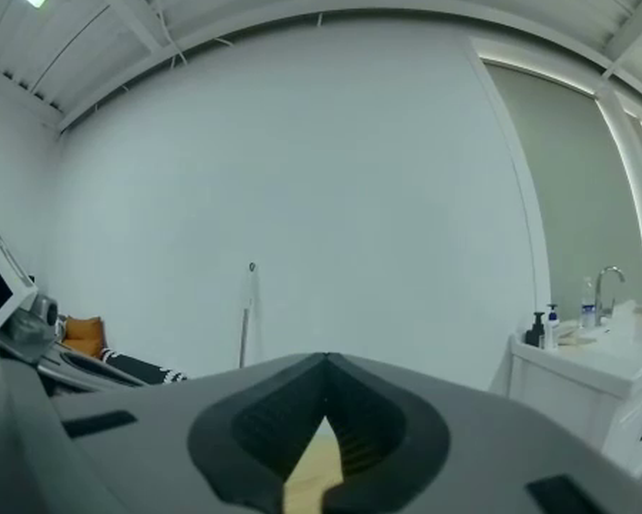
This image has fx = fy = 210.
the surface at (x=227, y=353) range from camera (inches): 32.0
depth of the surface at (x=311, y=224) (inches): 32.1
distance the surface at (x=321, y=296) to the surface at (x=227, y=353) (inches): 18.1
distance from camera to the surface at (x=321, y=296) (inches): 30.7
